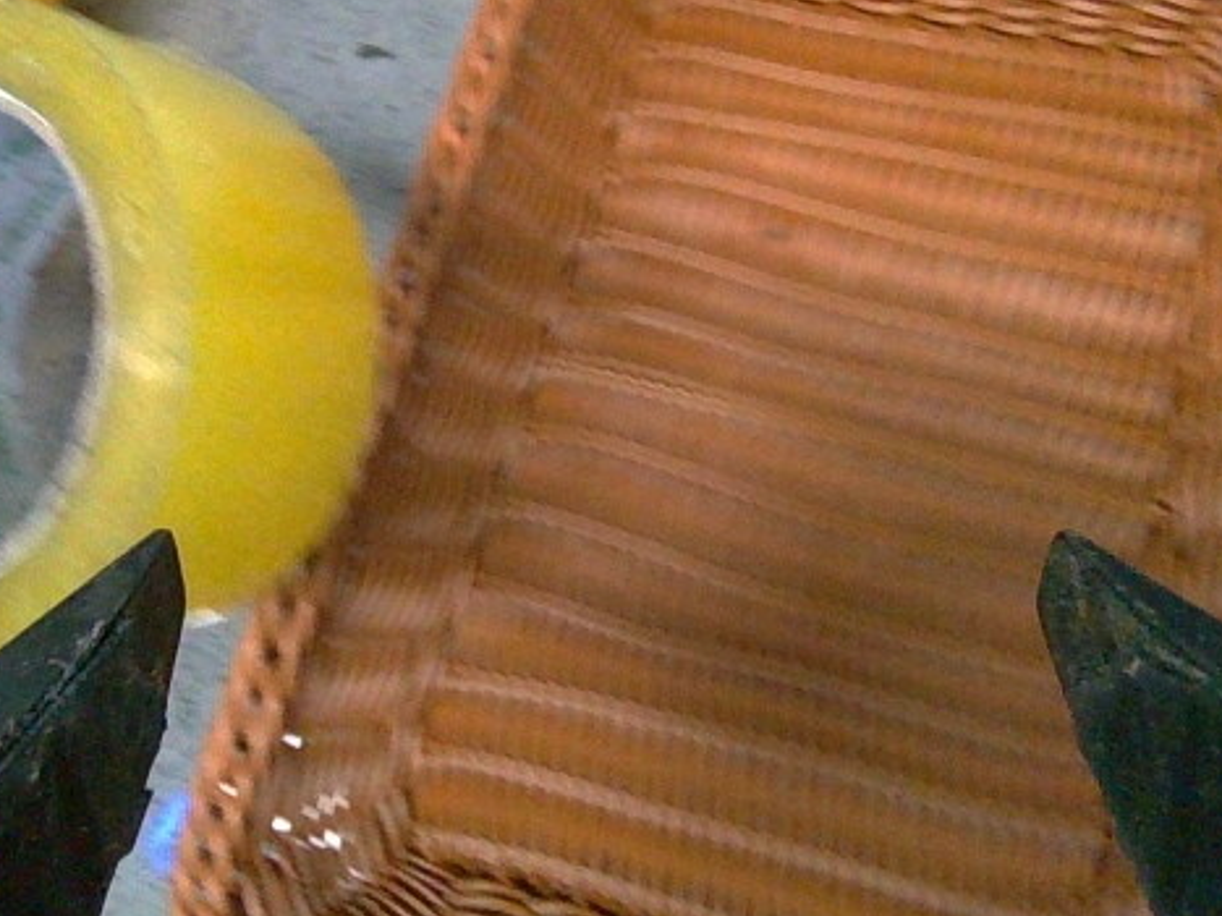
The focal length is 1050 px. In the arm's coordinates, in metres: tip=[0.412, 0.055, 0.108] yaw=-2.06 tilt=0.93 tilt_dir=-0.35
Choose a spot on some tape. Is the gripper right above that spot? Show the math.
Tape: at (124, 346)
Where the gripper would land: (659, 686)
Error right in the image ≈ -0.073 m
Error up in the image ≈ 0.039 m
Image right, in the arm's axes = (cos(yaw), sin(yaw)) = (cos(-2.06), sin(-2.06)) = (-0.470, -0.883)
Image up, in the arm's axes = (-sin(yaw), cos(yaw)) = (0.883, -0.470)
Move = error right × image right + error up × image up = -0.073 × (-0.470, -0.883) + 0.039 × (0.883, -0.470) = (0.069, 0.046) m
New position = tip + move = (0.412, 0.055) + (0.069, 0.046) = (0.481, 0.101) m
Distance to move = √(0.069² + 0.046²) = 0.083 m
Lined up (within 0.02 m)? 0.083 ≥ 0.02, so no
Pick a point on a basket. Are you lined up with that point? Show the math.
Basket: at (867, 234)
Where the gripper would land: (659, 686)
Error right in the image ≈ 0.067 m
Error up in the image ≈ 0.128 m
Image right, in the arm's axes = (cos(yaw), sin(yaw)) = (cos(-2.06), sin(-2.06)) = (-0.470, -0.883)
Image up, in the arm's axes = (-sin(yaw), cos(yaw)) = (0.883, -0.470)
Move = error right × image right + error up × image up = 0.067 × (-0.470, -0.883) + 0.128 × (0.883, -0.470) = (0.082, -0.119) m
New position = tip + move = (0.412, 0.055) + (0.082, -0.119) = (0.494, -0.064) m
Distance to move = √(0.082² + (-0.119)²) = 0.145 m
Lined up (within 0.02 m)? 0.145 ≥ 0.02, so no
